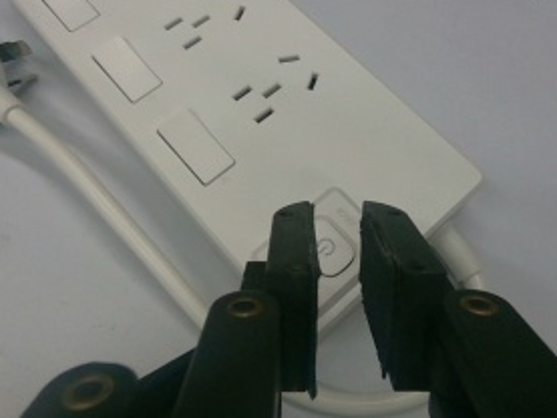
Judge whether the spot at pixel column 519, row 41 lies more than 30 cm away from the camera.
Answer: No.
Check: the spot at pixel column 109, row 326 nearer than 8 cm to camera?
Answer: No.
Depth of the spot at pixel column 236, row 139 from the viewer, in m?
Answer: 0.156 m, roughly.
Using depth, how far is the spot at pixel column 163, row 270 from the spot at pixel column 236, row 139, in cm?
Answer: Around 5.1 cm, point to point.
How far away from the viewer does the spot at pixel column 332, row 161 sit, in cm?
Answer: Maybe 15.1 cm.
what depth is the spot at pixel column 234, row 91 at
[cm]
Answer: The camera is 16.3 cm from the spot at pixel column 234, row 91.
